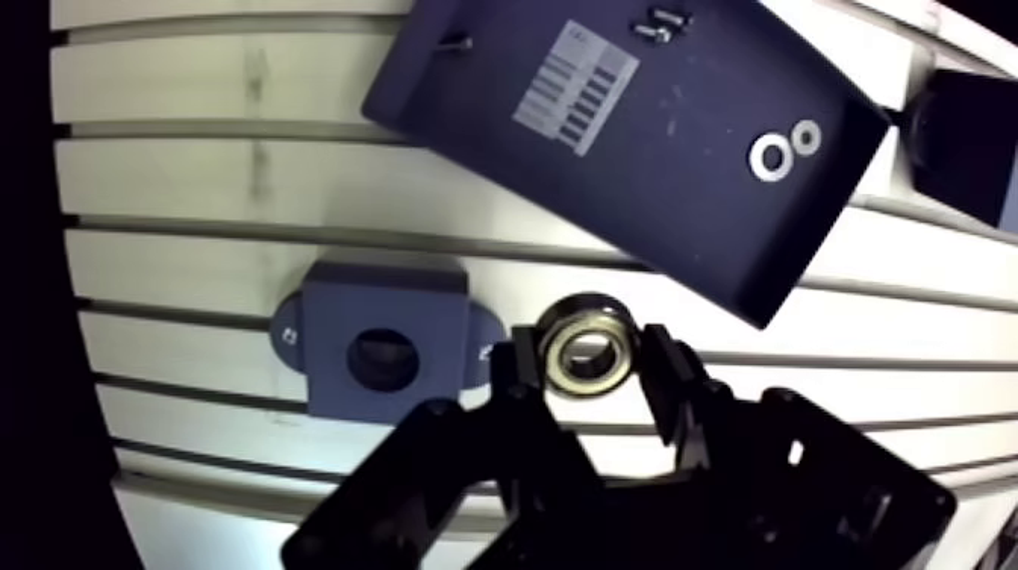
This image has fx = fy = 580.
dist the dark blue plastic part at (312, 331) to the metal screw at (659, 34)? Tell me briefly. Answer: Roughly 202 mm.
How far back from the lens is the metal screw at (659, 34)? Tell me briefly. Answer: Depth: 221 mm.
